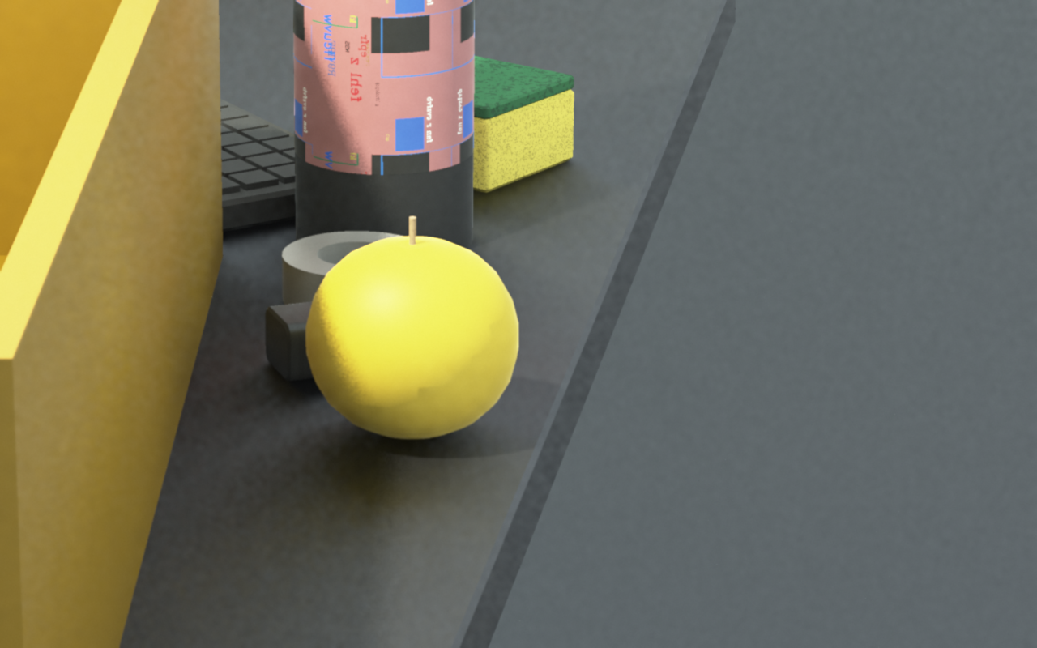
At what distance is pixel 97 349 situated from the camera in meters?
1.071

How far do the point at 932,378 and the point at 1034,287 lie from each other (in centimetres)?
34.9

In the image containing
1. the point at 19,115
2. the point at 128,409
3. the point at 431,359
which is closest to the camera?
the point at 128,409

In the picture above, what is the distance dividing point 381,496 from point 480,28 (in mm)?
654

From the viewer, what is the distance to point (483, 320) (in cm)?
128.4

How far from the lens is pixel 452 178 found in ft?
4.941

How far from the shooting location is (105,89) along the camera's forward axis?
112.8cm

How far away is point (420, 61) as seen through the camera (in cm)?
147.9

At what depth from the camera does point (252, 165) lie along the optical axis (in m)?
1.581

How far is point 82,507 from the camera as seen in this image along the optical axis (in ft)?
3.407

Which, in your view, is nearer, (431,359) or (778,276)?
(431,359)

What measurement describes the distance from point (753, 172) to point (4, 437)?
12.318 ft

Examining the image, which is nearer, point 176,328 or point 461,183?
point 176,328

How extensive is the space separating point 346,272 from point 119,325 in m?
0.177

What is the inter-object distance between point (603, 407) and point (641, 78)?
2023mm

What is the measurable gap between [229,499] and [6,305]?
0.335m

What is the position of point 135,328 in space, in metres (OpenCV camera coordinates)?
(-0.125, 0.001, 1.176)

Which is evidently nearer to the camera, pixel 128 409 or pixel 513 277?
pixel 128 409

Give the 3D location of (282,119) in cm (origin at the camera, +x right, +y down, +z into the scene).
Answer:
(-11.3, -9.8, 171.2)

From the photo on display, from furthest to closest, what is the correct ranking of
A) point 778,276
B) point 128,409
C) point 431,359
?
point 778,276 → point 431,359 → point 128,409

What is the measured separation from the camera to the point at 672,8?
1.924m

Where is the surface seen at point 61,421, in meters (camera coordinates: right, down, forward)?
(-0.126, 0.027, 0.988)

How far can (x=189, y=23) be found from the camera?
135.0 centimetres
